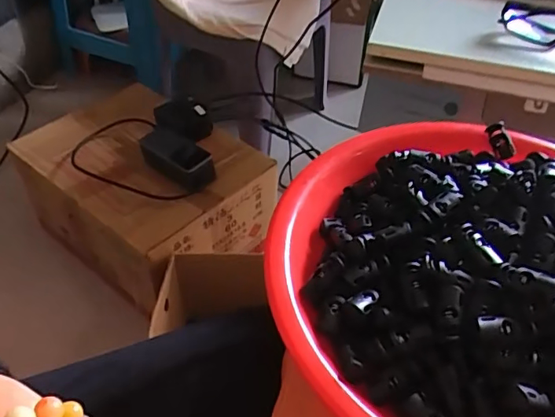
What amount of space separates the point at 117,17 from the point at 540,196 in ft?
4.182

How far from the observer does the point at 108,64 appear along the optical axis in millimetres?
1302

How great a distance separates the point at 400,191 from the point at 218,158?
582 mm

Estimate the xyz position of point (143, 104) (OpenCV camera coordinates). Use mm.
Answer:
(-244, -190, 940)

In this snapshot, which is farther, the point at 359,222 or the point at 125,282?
the point at 125,282

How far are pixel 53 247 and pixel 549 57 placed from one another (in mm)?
1062

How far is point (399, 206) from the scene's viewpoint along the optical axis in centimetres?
31.4

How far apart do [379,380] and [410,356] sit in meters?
0.019

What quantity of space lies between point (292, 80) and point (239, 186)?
664mm

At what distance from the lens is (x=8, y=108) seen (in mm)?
1169

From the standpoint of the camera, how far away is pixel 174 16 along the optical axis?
1.038 m

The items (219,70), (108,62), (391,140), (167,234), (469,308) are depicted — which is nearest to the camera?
(469,308)

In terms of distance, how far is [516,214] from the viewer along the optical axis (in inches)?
11.42

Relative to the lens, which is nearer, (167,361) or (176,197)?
(167,361)

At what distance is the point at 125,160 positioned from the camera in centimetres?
84.6

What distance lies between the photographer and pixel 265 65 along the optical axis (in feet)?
3.339

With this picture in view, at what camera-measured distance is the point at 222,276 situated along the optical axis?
29.13 inches

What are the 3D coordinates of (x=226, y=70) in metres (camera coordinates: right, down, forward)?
(-0.108, -0.293, 1.095)

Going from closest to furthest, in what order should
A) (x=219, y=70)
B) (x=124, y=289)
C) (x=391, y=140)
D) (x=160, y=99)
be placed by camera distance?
(x=391, y=140), (x=124, y=289), (x=160, y=99), (x=219, y=70)

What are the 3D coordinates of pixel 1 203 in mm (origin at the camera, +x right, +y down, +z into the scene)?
(-599, -11, 1124)

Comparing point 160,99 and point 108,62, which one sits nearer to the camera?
point 160,99

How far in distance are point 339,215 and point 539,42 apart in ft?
1.057

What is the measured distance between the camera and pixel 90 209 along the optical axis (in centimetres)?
78.0
